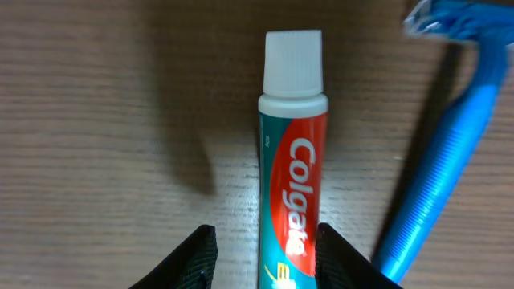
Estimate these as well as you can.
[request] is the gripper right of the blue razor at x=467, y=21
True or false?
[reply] false
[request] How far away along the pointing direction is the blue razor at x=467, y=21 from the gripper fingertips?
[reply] 1.5 cm
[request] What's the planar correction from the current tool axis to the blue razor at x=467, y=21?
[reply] right by 6.3 cm; up by 7.1 cm
